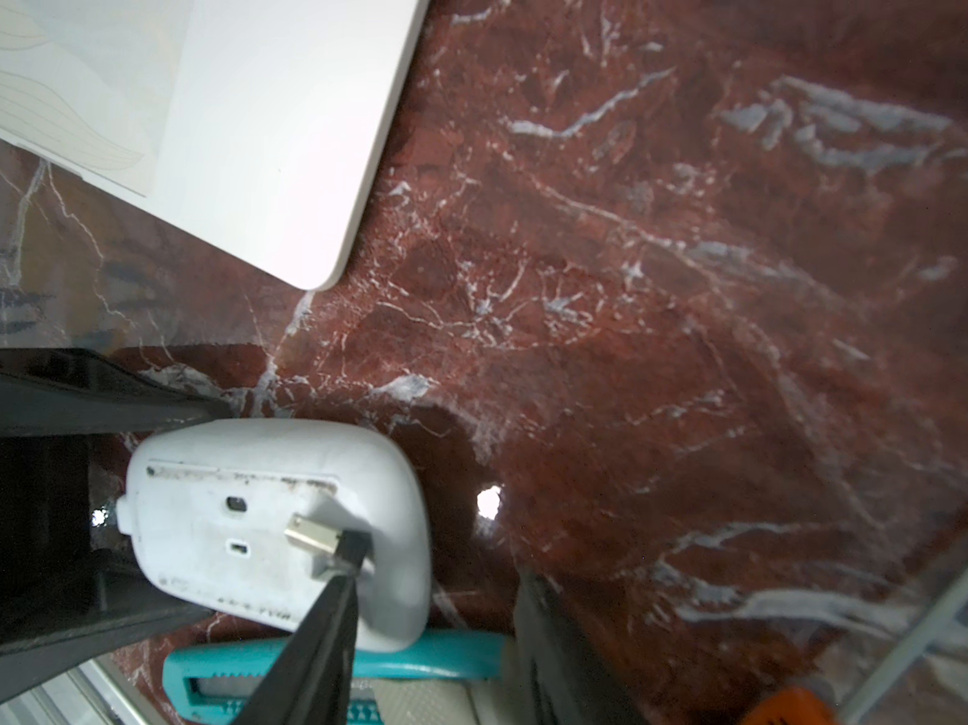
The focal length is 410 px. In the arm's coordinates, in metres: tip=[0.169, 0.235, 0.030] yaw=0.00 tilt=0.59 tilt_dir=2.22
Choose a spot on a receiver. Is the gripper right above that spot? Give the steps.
Receiver: at (325, 542)
Where the gripper would land: (469, 553)
Error right in the picture ≈ -0.027 m
Error up in the picture ≈ 0.010 m
Picture right, in the arm's axes = (cos(yaw), sin(yaw)) = (cos(0.00), sin(0.00)) = (1.000, 0.000)
Picture up, in the arm's axes = (-sin(yaw), cos(yaw)) = (0.000, 1.000)
Move = error right × picture right + error up × picture up = -0.027 × (1.000, 0.000) + 0.010 × (0.000, 1.000) = (-0.027, 0.010) m
Target = tip + move = (0.169, 0.235) + (-0.027, 0.010) = (0.142, 0.245) m
Length of the move = √((-0.027)² + 0.010²) = 0.029 m
Lined up (within 0.02 m)? 0.029 ≥ 0.02, so no
